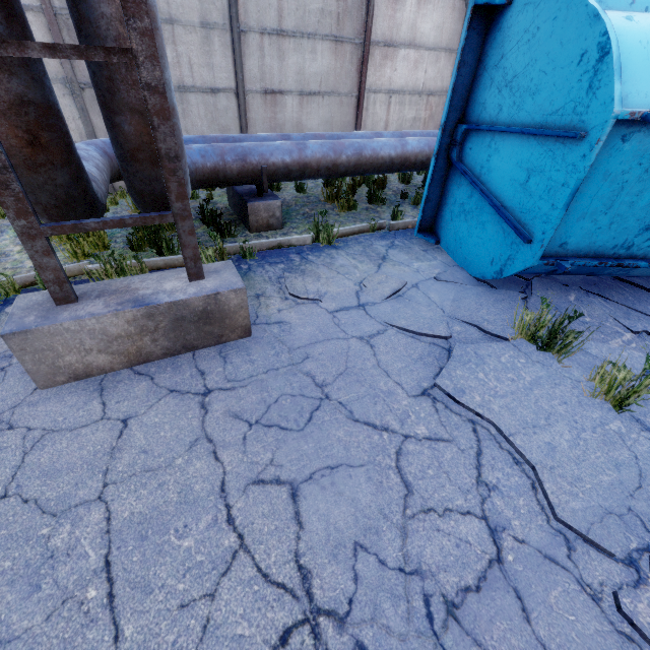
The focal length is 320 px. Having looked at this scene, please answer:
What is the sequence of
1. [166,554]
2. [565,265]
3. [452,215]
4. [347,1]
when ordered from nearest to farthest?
[166,554], [565,265], [452,215], [347,1]

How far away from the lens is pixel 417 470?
2.23 metres

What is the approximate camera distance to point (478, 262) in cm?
429

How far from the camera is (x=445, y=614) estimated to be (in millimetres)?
1628

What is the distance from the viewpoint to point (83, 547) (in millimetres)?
1798

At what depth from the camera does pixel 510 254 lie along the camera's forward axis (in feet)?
12.2

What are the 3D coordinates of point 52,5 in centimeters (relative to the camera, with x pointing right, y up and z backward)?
(-422, 494, -503)

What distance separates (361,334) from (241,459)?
1711mm

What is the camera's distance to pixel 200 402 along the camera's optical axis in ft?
8.59

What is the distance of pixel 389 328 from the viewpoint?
350 cm

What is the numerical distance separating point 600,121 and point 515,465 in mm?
2804

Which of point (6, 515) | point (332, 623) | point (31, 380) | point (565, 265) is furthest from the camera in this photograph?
point (565, 265)

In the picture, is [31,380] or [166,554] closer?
[166,554]

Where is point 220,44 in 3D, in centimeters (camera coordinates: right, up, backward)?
(-197, 532, -615)

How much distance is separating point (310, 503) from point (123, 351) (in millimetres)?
1993

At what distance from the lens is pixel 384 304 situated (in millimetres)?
3877

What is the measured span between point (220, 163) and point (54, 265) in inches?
117

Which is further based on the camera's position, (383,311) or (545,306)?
(383,311)

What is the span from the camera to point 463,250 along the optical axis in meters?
4.59

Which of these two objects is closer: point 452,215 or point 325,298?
point 325,298

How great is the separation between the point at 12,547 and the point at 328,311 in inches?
116

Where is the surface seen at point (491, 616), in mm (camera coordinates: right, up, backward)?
(832, -1463, -1628)

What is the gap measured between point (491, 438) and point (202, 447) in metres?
2.13
